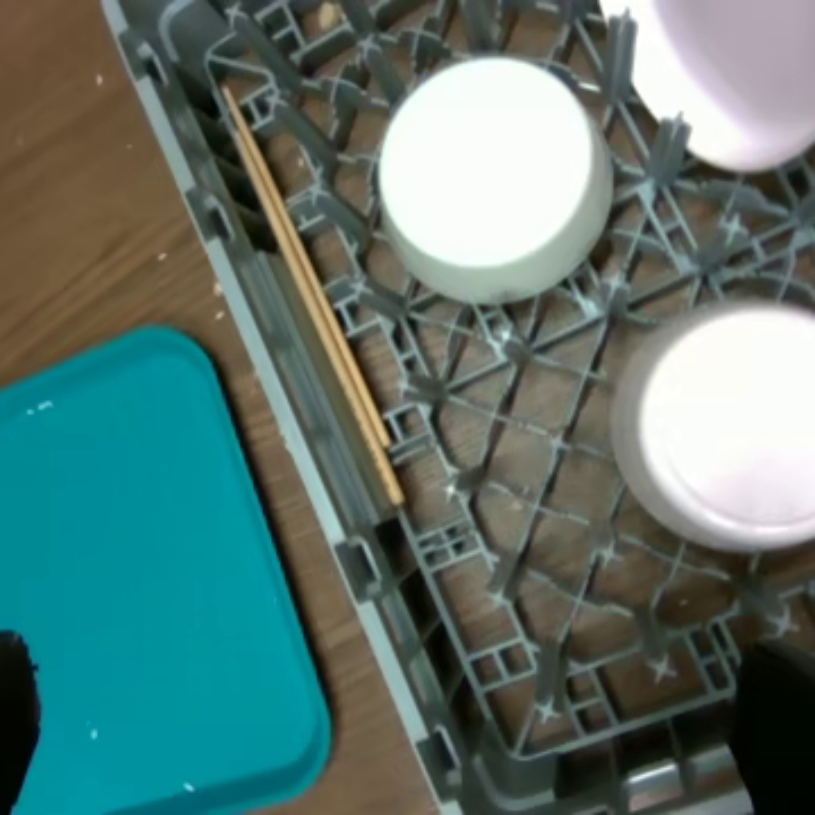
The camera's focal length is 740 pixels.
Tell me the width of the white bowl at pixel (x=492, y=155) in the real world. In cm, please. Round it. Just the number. 11
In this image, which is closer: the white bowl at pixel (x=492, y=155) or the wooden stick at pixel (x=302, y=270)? white bowl
